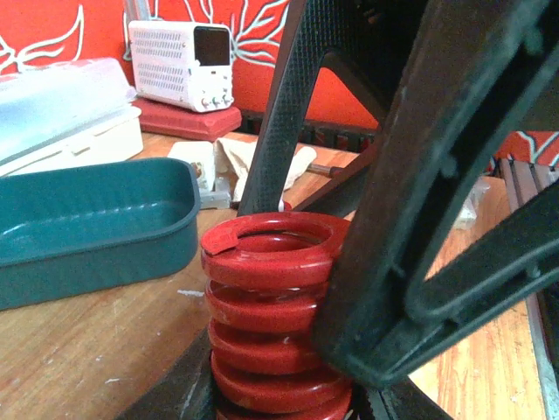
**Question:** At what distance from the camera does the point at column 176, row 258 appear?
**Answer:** approx. 12.9 inches

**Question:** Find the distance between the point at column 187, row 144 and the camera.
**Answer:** approx. 18.7 inches

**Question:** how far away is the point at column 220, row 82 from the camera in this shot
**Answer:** approx. 24.6 inches

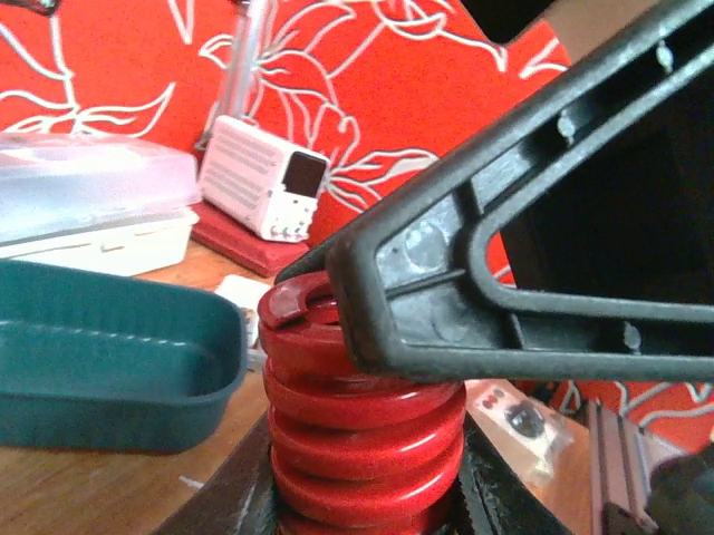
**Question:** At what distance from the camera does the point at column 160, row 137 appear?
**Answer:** approx. 27.5 inches

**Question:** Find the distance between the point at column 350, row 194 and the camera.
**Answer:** approx. 29.0 inches

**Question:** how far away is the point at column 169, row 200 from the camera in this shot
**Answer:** approx. 21.0 inches

